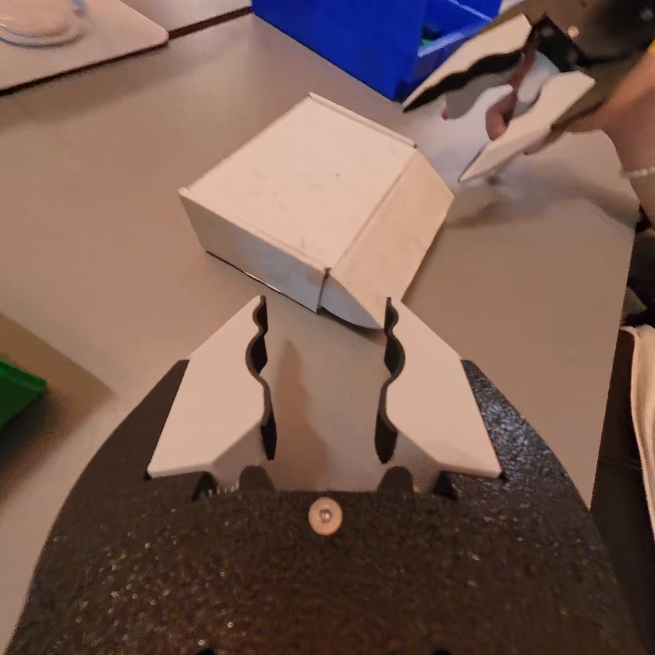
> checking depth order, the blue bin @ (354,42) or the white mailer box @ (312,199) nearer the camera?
white mailer box
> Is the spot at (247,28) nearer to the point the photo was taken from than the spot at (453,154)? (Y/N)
N
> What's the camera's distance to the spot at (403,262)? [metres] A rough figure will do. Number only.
0.20
